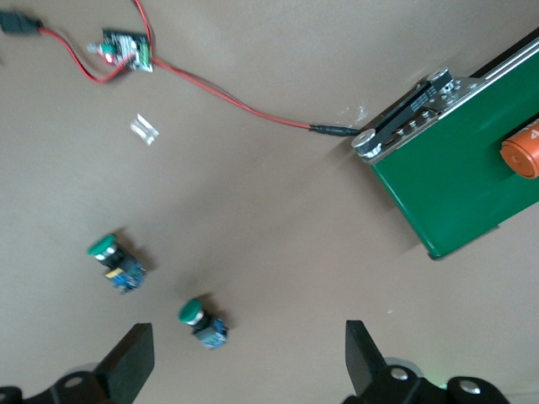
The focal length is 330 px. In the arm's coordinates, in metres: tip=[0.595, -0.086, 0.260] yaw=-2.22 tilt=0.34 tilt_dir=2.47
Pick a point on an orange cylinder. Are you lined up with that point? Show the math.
Orange cylinder: pixel (519, 151)
Spot straight below the gripper: (264, 166)
Gap right in the image ≈ 0.245 m
Gap up in the image ≈ 0.041 m
Image right, in the arm's axes = (cos(yaw), sin(yaw)) = (cos(-2.22), sin(-2.22)) = (-0.605, -0.797)
Image up, in the arm's axes = (-sin(yaw), cos(yaw)) = (0.797, -0.605)
Move = gap right × image right + gap up × image up = 0.245 × (-0.605, -0.797) + 0.041 × (0.797, -0.605) = (-0.116, -0.220) m
New position = tip + move = (0.595, -0.086) + (-0.116, -0.220) = (0.479, -0.306) m
Length of the move = √((-0.116)² + (-0.220)²) = 0.249 m
Lined up (within 0.02 m)? 0.249 ≥ 0.02, so no
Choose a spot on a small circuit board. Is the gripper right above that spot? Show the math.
Small circuit board: pixel (120, 45)
Spot straight below the gripper: (264, 166)
Gap right in the image ≈ -0.149 m
Gap up in the image ≈ 0.140 m
Image right, in the arm's axes = (cos(yaw), sin(yaw)) = (cos(-2.22), sin(-2.22)) = (-0.605, -0.797)
Image up, in the arm's axes = (-sin(yaw), cos(yaw)) = (0.797, -0.605)
Move = gap right × image right + gap up × image up = -0.149 × (-0.605, -0.797) + 0.140 × (0.797, -0.605) = (0.202, 0.034) m
New position = tip + move = (0.595, -0.086) + (0.202, 0.034) = (0.797, -0.052) m
Length of the move = √(0.202² + 0.034²) = 0.205 m
Lined up (within 0.02 m)? 0.205 ≥ 0.02, so no
